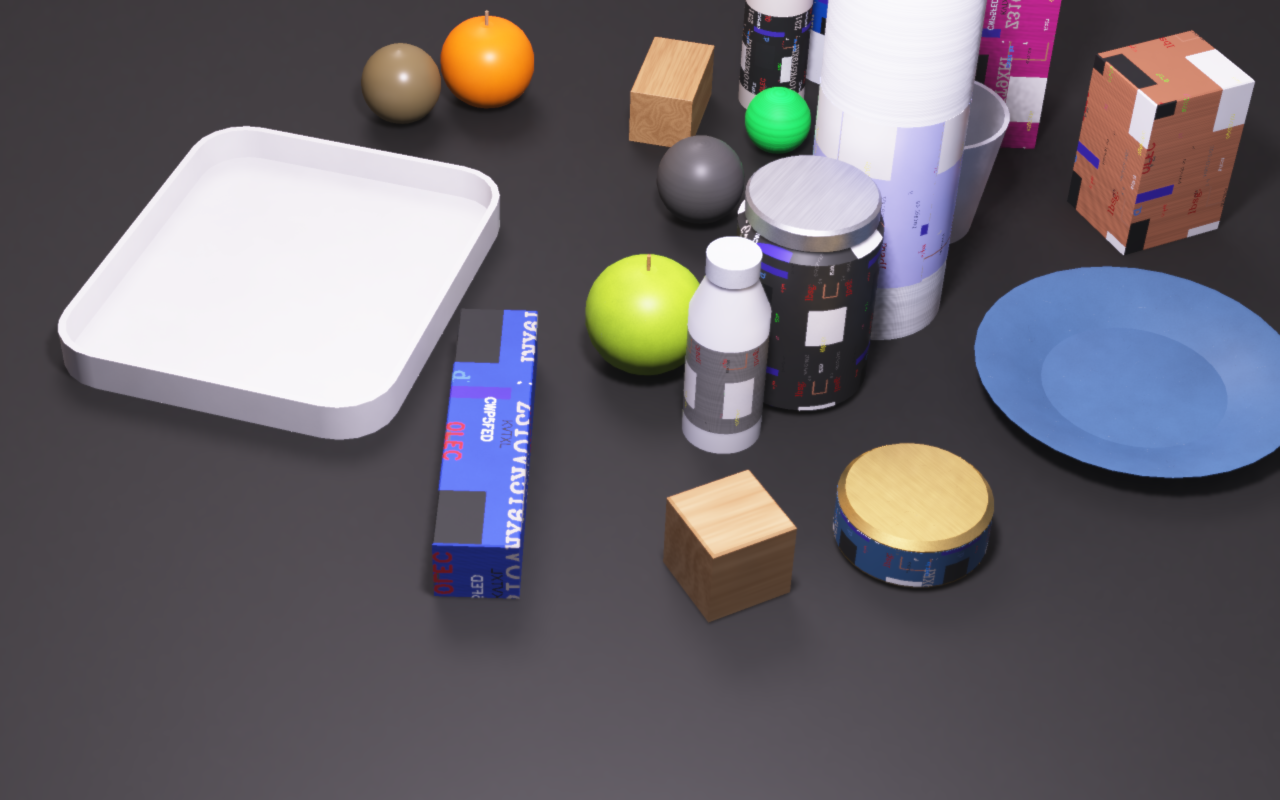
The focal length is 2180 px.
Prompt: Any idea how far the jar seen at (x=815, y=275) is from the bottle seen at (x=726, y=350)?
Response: about 6.5 cm

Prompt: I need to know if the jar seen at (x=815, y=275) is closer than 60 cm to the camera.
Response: no

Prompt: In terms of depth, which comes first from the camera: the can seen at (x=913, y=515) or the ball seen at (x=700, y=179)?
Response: the can

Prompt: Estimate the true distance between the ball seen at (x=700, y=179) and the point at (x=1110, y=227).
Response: about 26.9 cm

